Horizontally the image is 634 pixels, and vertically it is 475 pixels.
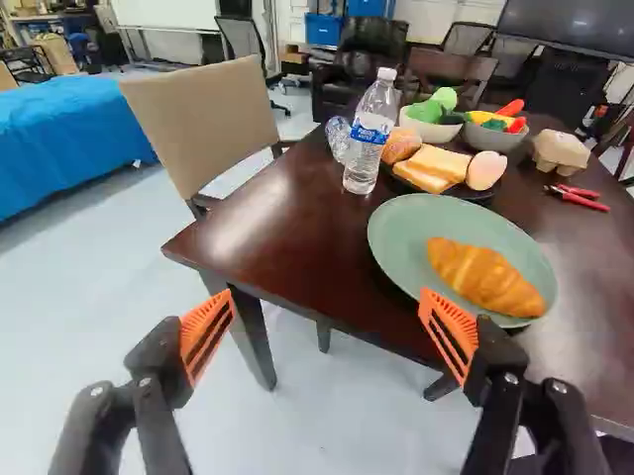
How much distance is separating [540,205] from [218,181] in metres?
1.815

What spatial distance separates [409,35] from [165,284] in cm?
414.4

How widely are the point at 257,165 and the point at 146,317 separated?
135.3 cm

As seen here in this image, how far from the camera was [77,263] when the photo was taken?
1200 millimetres

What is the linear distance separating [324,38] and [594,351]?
384.6cm

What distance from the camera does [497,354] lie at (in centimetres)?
11.1

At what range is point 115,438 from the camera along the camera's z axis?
0.100 metres

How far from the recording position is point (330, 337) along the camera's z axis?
1.021 m

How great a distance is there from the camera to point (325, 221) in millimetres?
396

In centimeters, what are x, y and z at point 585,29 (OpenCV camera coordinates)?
(240.0, -200.8, 202.7)

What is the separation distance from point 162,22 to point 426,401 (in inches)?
212.38

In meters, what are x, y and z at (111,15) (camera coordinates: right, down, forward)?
(-3.622, -3.908, 3.809)

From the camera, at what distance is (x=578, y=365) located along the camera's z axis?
24.7 cm

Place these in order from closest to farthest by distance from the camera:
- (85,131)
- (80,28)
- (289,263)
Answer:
(289,263) < (85,131) < (80,28)

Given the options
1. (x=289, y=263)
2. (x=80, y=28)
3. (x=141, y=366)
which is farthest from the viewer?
(x=80, y=28)

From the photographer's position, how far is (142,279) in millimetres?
1164

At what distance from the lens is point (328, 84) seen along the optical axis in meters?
2.312

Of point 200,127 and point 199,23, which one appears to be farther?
point 199,23

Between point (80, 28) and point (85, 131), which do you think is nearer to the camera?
point (85, 131)

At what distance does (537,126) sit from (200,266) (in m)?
1.197

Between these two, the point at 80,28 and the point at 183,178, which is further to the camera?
the point at 80,28

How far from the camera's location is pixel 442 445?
78.4 centimetres

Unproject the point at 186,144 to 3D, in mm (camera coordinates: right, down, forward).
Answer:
(-384, -280, 654)
